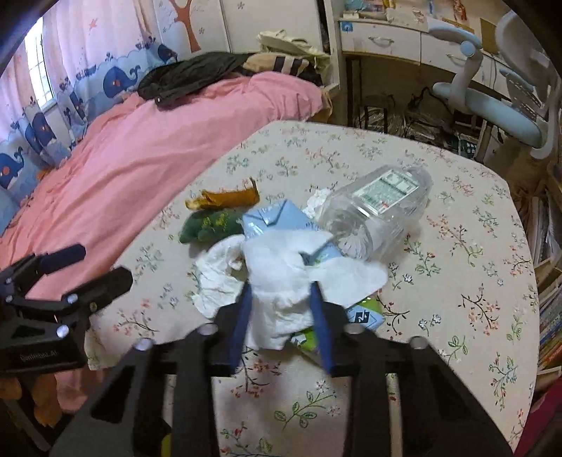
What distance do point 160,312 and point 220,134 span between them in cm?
33.8

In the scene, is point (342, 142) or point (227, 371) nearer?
point (227, 371)

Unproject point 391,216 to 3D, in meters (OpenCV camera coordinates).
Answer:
(0.077, -0.014, 0.136)

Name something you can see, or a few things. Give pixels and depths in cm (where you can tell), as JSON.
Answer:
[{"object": "green carton", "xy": [364, 315], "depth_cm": 11.3}, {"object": "light blue carton", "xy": [274, 218], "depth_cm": 16.6}, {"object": "clear plastic bottle", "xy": [379, 207]}, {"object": "large white tissue", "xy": [281, 267], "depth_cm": 13.0}]

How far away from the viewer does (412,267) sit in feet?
0.561

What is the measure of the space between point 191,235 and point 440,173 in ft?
1.161

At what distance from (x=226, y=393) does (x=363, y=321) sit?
10.8 centimetres

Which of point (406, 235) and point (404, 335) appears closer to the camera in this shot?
point (404, 335)

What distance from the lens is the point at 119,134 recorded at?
1.334ft

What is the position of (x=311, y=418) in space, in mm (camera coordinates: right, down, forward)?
(20, 121, 104)

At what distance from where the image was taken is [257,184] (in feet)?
0.918

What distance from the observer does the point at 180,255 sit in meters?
0.212

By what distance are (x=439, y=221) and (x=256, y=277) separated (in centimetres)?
21.5

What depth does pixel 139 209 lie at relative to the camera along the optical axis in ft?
0.846

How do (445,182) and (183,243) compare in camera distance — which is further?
(445,182)

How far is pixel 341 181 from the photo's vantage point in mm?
265

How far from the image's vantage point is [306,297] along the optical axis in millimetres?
115

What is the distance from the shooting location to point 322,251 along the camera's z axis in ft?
0.494
